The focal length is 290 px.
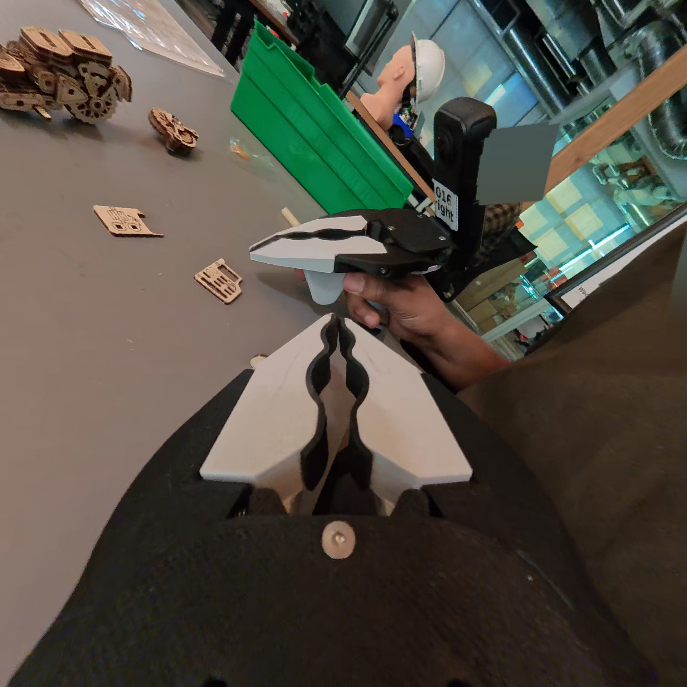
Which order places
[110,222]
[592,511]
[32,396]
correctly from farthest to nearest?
[110,222] > [592,511] > [32,396]

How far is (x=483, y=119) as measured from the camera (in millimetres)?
176

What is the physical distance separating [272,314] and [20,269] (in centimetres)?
13.6

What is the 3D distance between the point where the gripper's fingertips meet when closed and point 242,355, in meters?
0.081

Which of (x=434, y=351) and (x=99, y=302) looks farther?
(x=434, y=351)

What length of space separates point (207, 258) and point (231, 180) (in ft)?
0.470

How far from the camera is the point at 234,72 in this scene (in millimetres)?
529

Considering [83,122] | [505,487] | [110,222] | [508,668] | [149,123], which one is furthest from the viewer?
[149,123]

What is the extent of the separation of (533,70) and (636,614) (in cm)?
645.5

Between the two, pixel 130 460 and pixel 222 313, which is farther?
pixel 222 313

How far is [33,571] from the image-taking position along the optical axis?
90 mm

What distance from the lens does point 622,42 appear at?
2.840 metres

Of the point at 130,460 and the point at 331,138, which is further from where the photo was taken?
the point at 331,138

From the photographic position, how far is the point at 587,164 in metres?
4.385

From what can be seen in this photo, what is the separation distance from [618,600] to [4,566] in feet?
0.725

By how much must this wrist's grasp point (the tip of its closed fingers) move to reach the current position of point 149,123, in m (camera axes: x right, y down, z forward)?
(-0.178, -0.186, 0.111)

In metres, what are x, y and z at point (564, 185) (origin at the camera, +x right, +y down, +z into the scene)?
(3.488, -2.498, 4.557)

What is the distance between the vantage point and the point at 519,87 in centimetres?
482.4

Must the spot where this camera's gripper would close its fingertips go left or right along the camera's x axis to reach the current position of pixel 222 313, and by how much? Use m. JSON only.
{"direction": "left", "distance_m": 0.084}

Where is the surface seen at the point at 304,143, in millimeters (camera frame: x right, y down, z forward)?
(-56, -285, 410)

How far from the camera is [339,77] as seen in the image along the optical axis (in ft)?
8.735

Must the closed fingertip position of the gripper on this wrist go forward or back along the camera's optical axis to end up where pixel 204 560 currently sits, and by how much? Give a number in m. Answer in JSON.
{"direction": "back", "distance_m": 0.105}

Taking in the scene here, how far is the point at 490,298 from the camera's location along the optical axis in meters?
4.170

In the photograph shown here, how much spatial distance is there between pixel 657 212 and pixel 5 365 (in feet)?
18.709

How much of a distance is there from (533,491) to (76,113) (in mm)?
327

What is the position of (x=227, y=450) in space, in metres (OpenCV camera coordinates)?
(-0.028, 0.026, 0.069)

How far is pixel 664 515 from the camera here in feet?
0.407
